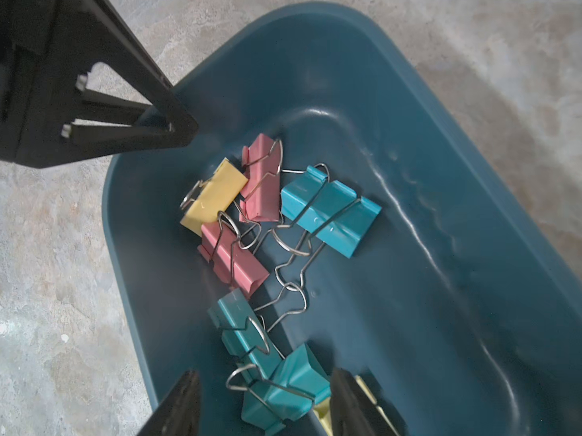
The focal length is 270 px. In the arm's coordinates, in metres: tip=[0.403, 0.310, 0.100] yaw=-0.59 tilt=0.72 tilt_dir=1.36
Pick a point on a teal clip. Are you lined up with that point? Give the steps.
Teal clip: pixel (283, 392)
Going straight down, the gripper lands at: (302, 343)
Error right in the image ≈ -0.011 m
Error up in the image ≈ -0.024 m
Image right, in the arm's axes = (cos(yaw), sin(yaw)) = (cos(-0.59), sin(-0.59)) = (0.831, -0.556)
Image up, in the arm's axes = (-sin(yaw), cos(yaw)) = (0.556, 0.831)
Move = error right × image right + error up × image up = -0.011 × (0.831, -0.556) + (-0.024) × (0.556, 0.831) = (-0.022, -0.014) m
Goal = tip + move = (0.403, 0.310) + (-0.022, -0.014) = (0.381, 0.296) m
Distance to move = √((-0.022)² + (-0.014)²) = 0.026 m
Lined up (within 0.02 m)? 0.026 ≥ 0.02, so no
